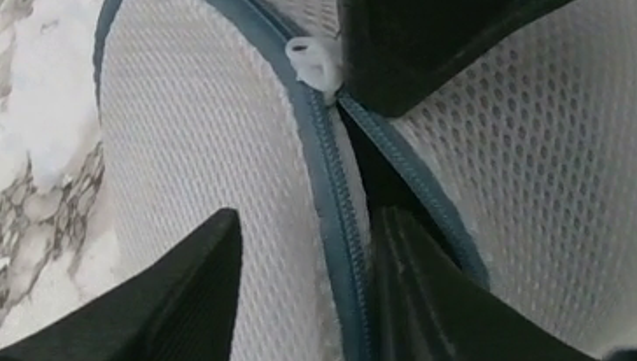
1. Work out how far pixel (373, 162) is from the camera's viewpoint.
5 inches.
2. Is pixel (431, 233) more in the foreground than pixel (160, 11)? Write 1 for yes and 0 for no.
1
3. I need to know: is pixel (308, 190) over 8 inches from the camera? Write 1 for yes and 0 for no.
0
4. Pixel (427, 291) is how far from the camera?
4 inches.
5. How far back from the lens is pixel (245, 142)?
6 inches.
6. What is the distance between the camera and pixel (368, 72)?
5 inches.
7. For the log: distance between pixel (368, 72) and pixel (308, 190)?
1 inch.
